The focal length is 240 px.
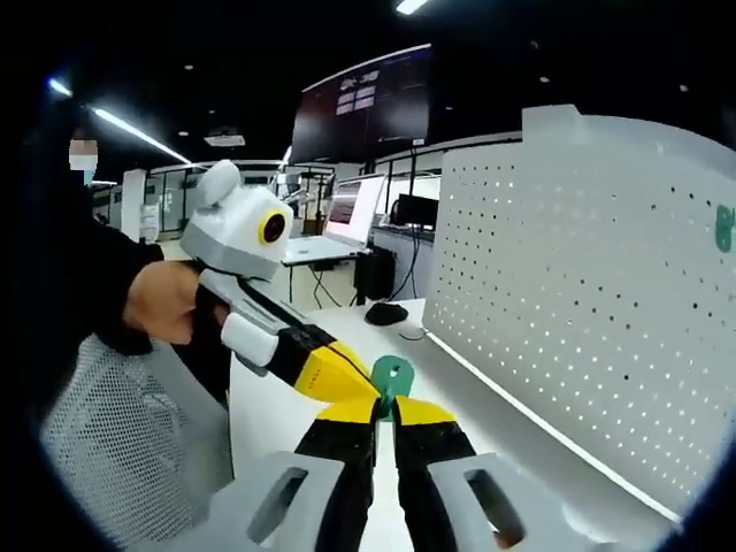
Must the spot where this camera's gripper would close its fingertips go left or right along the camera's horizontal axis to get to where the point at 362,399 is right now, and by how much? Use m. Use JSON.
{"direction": "left", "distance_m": 0.020}

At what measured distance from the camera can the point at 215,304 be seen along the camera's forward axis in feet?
0.400

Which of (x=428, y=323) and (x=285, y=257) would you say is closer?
(x=428, y=323)

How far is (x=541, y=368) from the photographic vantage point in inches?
10.15

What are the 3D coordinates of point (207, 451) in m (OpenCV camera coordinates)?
(-0.181, 0.176, 0.156)

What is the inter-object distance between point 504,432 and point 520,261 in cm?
23.2

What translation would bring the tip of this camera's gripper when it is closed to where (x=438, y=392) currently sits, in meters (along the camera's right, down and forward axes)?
(0.073, 0.108, 0.199)

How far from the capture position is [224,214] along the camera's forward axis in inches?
5.22

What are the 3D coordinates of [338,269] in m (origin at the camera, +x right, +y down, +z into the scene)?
(-0.680, -0.197, 3.836)

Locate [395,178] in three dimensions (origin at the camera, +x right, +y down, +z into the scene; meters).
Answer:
(0.324, -2.455, 5.418)

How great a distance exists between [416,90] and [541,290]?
568 mm

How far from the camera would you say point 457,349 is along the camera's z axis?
413 millimetres

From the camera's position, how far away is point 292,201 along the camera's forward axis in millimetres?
4206

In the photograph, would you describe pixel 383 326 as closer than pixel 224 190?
No

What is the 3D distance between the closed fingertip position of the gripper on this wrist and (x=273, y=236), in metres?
0.131

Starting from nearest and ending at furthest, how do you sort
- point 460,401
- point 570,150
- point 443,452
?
point 443,452 < point 570,150 < point 460,401

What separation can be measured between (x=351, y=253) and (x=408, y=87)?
502 millimetres

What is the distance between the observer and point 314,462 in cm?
5.0

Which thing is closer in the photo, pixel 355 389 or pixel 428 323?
pixel 355 389

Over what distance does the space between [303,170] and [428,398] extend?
608.6 centimetres

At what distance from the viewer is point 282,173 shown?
5.169 m

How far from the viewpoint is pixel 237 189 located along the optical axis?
0.467 feet

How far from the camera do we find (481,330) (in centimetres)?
36.2

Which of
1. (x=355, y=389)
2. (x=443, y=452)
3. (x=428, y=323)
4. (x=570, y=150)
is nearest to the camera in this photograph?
(x=443, y=452)

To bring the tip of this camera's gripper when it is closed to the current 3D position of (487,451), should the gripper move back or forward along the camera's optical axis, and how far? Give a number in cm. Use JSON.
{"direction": "forward", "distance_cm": 8.9}

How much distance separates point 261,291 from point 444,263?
0.346 m

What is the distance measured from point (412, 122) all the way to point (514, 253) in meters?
0.433
